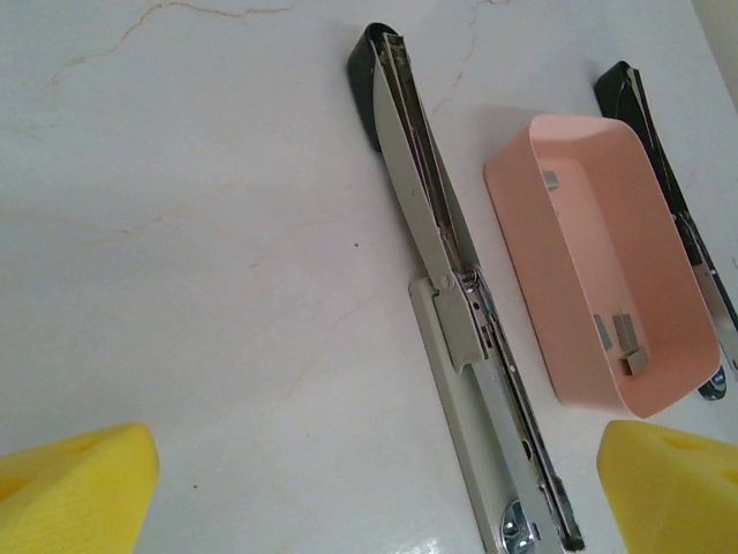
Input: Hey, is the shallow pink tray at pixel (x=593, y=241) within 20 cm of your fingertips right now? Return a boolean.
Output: False
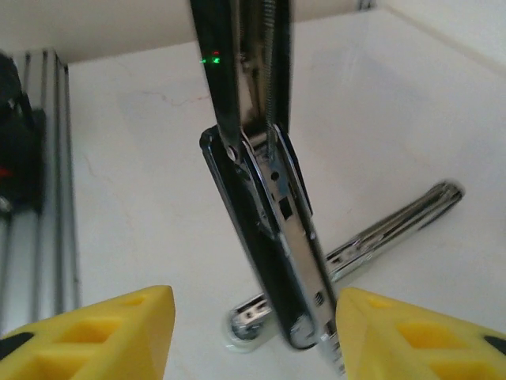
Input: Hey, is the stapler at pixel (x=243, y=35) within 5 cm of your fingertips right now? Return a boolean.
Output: False
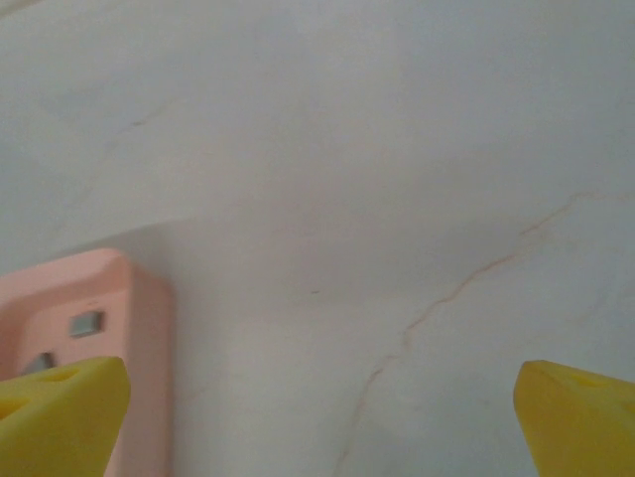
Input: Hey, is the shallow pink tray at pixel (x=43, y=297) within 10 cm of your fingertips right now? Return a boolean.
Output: False
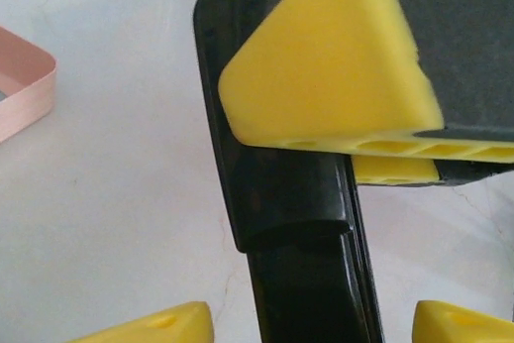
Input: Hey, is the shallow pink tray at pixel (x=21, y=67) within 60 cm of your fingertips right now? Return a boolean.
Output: True
